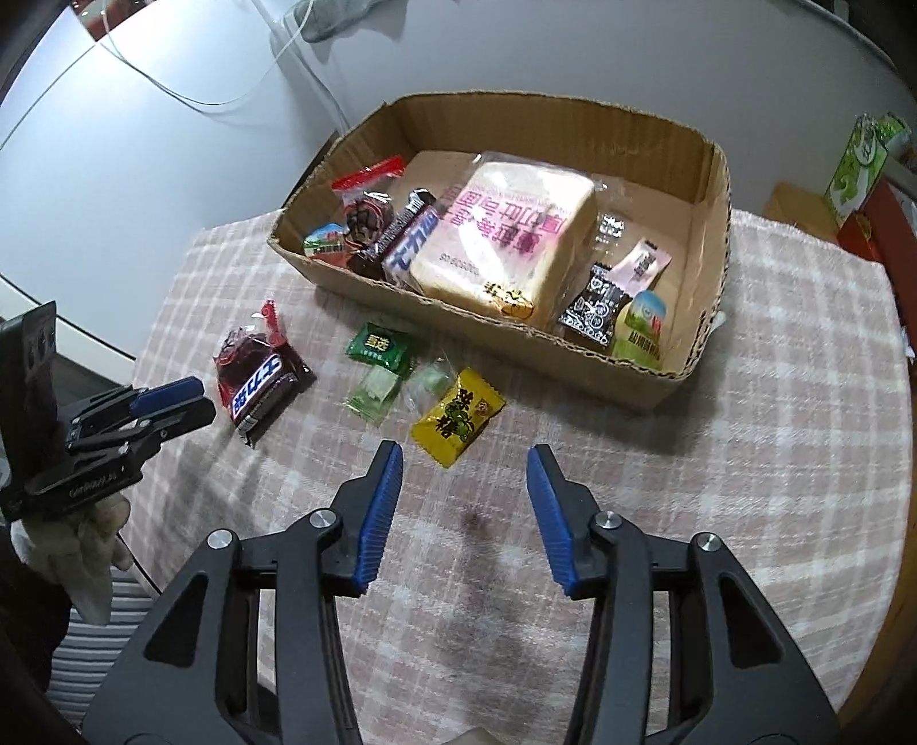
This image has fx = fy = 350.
Imagine someone sliding the green packet near 377,345 over to the box near 673,172. Right or left, in the image?
Answer: Right
Hey, can you tell me if the green packet near 377,345 is narrower than 4.5 cm? Return a boolean.
Answer: True
Ignoring left and right, is the green packet near 377,345 up or down from the box near 673,172 in the picture?
Answer: Down
